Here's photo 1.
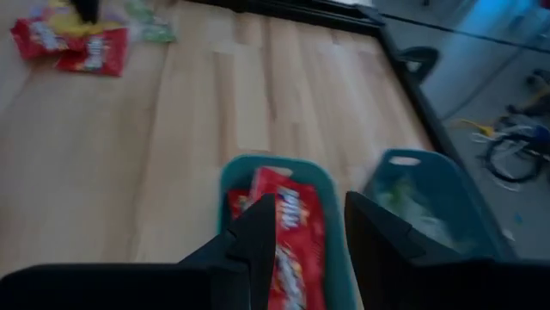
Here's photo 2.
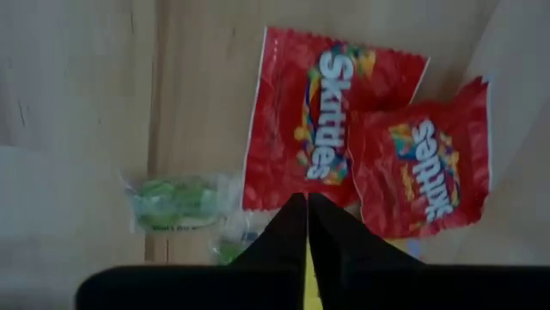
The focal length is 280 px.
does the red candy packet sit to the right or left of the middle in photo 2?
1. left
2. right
2. right
